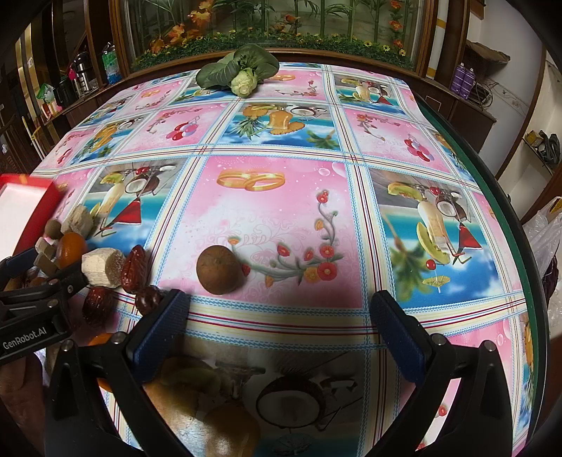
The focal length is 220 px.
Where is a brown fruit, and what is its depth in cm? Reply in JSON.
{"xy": [219, 272], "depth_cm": 10.0}
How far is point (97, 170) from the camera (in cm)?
18.6
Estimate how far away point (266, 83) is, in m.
0.319
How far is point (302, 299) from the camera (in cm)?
11.2
